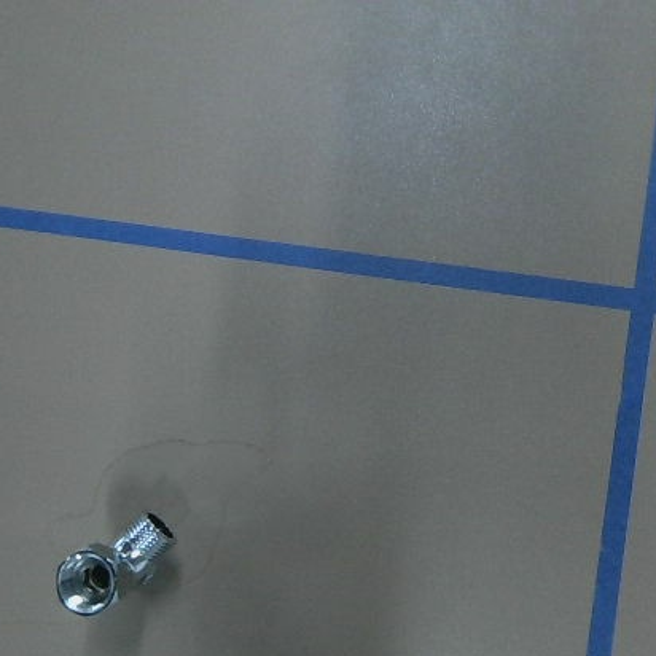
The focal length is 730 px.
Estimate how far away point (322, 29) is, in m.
0.350
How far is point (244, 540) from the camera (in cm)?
33.1
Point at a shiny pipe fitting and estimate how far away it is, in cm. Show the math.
Location: (94, 574)
Opposite edges: (61, 599), (167, 529)
Apparent size = √((167 - 61)² + (599 - 529)²) = 127 px
Real size ≈ 5.0 cm
Distance = focal length × real size / apparent size = 730 × 5.0 / 127 = 28.7 cm
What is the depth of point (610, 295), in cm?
32.6
